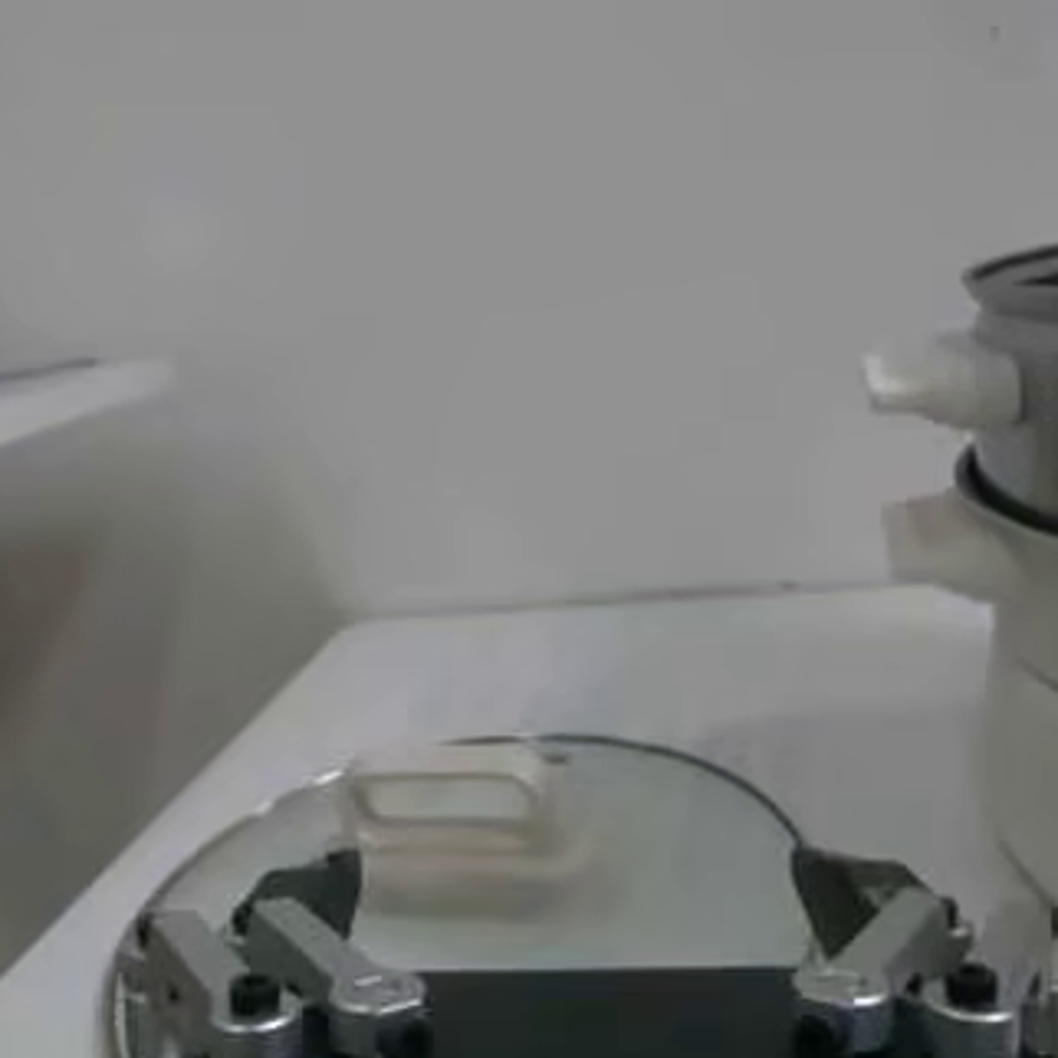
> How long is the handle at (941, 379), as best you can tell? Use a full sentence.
The true length of the handle at (941, 379), not its pixel size, is 4.8 centimetres.
